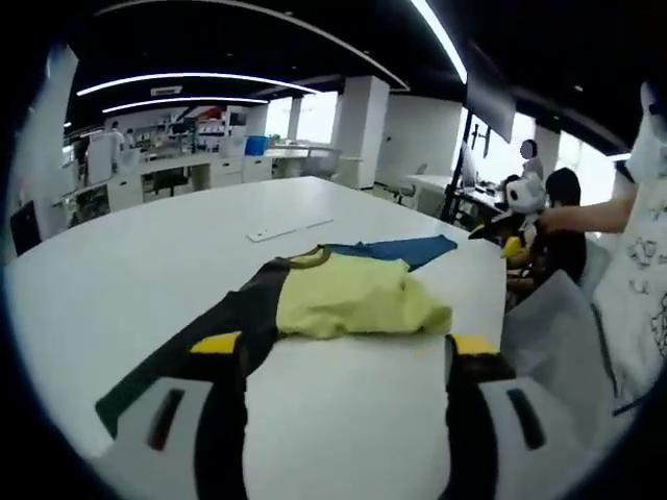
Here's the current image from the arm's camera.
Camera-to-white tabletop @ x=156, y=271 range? 0.336 m
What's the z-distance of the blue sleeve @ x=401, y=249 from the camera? 0.593 m
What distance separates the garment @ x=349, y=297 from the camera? 0.326 m
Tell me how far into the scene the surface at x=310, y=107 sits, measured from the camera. 5.546 m
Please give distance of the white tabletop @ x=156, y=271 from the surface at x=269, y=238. 0.301 m
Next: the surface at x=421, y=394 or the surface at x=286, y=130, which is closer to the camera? the surface at x=421, y=394
